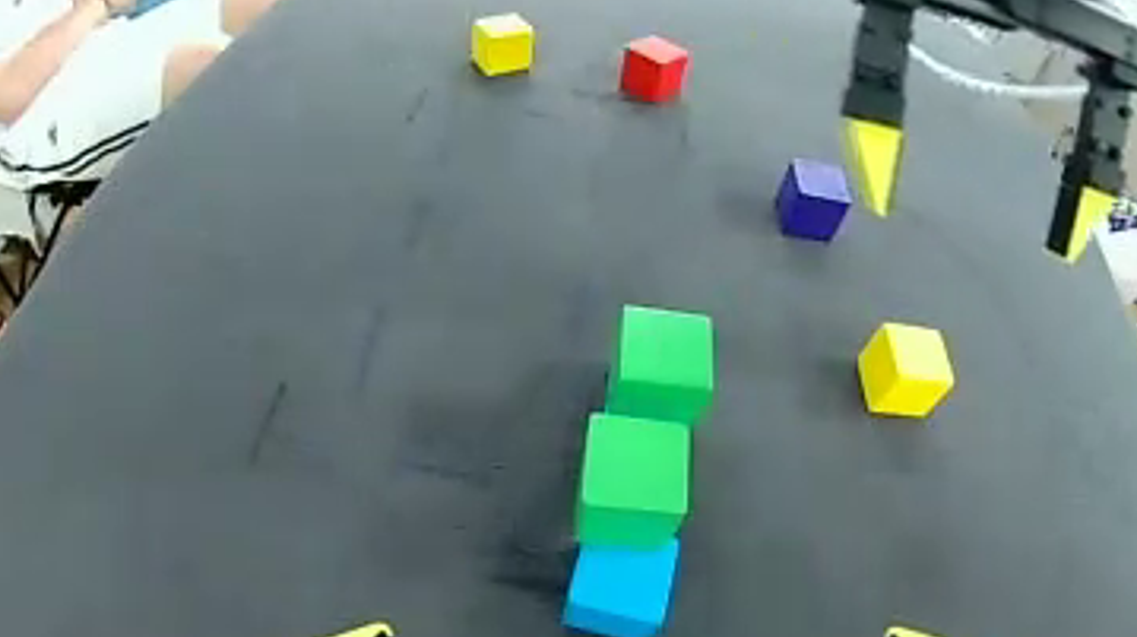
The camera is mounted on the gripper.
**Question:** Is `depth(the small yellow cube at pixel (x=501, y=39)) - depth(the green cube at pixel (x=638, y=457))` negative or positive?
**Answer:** positive

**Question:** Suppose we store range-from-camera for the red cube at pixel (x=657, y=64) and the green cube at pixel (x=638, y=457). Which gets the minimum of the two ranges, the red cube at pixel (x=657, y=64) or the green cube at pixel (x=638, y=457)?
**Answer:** the green cube

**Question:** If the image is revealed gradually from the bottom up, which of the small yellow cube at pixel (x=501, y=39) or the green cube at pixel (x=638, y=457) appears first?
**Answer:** the green cube

